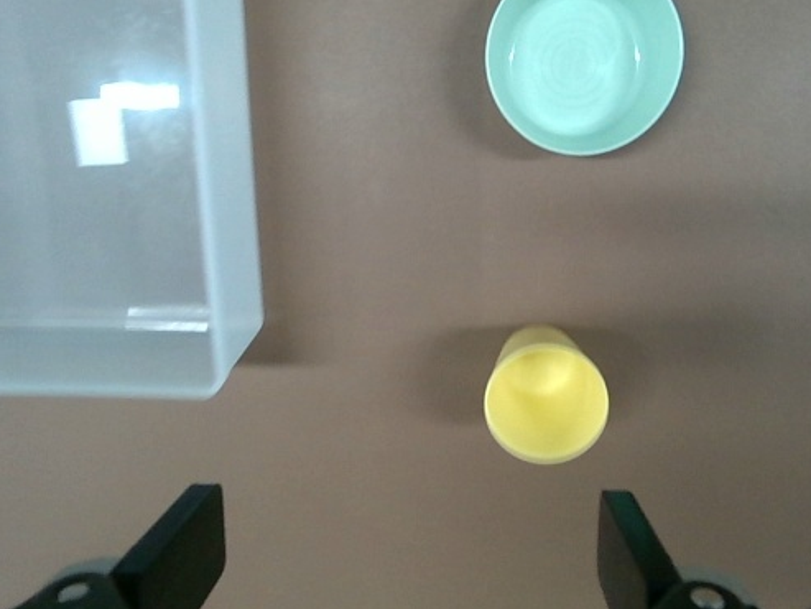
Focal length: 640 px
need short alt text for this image Overhead wrist-camera view of a yellow cup, a mint green bowl and a clear plastic bin on a plain brown surface.
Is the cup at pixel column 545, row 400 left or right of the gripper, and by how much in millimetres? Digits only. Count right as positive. 77
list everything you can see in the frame A translucent plastic bin, a mint green bowl, a yellow cup and two black gripper fingers over a brown surface.
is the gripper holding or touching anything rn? No, the two fingers are apart with nothing between them, and they don't appear to be touching anything.
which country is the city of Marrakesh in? Marrakesh is in Morocco.
